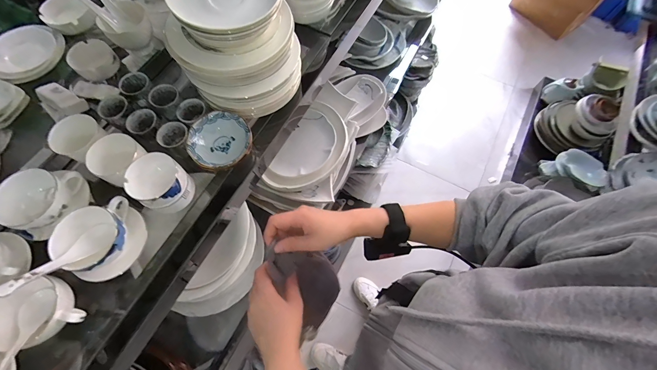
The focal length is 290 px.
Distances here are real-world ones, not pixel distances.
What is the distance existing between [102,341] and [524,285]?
1.945 ft

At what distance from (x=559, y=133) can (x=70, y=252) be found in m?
1.87

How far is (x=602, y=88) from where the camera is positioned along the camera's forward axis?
1.50 m

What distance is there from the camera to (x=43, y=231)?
16.71 inches

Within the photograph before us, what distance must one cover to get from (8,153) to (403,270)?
1.23 meters

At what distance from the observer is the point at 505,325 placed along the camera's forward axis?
19.9cm

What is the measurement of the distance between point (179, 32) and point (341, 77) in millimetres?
618

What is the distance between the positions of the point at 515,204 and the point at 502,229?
32mm

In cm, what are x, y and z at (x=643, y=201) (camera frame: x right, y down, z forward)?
(24.1, 1.2, 21.8)

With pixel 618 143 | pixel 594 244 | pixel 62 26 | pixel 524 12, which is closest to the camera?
pixel 594 244

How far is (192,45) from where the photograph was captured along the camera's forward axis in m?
0.42

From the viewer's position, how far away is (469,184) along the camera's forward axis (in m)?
1.52

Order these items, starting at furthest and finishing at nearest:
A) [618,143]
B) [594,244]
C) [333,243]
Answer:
1. [618,143]
2. [333,243]
3. [594,244]

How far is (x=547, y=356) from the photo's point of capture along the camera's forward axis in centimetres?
17.3

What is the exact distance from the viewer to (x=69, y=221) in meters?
0.40

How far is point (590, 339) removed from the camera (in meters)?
0.16

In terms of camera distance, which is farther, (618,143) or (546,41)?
(546,41)

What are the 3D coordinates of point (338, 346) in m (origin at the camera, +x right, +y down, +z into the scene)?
(0.043, 0.688, 1.216)

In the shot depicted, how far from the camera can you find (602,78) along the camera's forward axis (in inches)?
58.07

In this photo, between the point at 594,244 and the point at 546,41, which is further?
the point at 546,41

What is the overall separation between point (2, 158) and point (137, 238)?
32.2 cm

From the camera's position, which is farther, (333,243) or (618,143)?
(618,143)

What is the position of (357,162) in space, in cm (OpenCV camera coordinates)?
(11.2, -8.8, 110.5)
